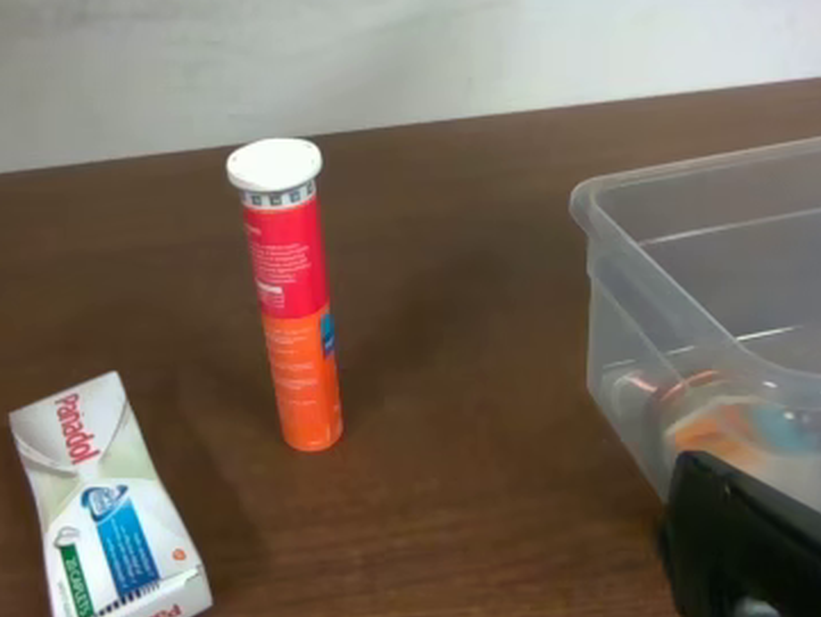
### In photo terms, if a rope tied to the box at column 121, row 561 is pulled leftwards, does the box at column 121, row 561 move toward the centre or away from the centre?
away from the centre

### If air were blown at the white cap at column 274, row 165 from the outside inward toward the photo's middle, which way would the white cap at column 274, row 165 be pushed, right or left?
right

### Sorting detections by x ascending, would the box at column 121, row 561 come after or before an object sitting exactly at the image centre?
before

